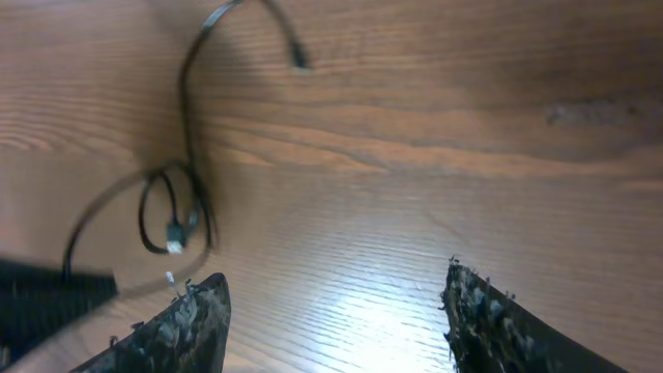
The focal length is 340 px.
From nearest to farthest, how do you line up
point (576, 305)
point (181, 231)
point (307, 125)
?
point (576, 305)
point (307, 125)
point (181, 231)

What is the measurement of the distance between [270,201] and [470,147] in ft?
0.551

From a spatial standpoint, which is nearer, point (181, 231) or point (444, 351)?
point (444, 351)

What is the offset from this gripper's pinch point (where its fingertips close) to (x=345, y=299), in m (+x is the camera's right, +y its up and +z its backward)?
(0.014, -0.056, -0.171)

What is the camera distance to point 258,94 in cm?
30.7

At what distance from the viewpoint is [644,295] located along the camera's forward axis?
0.190 meters

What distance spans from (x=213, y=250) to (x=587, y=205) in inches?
11.75

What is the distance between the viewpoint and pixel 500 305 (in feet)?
0.232

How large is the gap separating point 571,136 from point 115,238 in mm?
444

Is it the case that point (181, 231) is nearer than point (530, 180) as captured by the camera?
No

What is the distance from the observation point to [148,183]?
365 mm

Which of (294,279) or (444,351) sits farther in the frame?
(294,279)

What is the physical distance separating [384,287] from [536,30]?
20.4cm

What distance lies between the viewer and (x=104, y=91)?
0.402 m

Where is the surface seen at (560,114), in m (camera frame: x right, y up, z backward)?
(0.146, 0.044, -0.209)

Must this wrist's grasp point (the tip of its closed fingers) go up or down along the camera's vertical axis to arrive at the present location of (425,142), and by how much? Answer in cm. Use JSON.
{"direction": "up", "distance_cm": 6.6}

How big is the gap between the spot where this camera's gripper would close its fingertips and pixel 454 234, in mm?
165

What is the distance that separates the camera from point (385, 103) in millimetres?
257

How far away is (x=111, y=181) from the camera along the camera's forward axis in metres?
0.391

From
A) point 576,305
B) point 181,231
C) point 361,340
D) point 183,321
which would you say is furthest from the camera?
point 181,231

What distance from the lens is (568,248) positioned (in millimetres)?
206

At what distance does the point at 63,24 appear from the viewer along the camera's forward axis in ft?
1.451

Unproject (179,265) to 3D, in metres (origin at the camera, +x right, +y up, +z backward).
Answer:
(-0.151, -0.082, -0.341)

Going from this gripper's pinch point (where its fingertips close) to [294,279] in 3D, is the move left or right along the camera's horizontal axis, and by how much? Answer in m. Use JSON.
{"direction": "left", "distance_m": 0.028}

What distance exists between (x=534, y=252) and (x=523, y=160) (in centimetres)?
6.0

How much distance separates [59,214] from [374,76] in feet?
1.441

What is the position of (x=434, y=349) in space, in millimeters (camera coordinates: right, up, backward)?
(75, -117, -237)
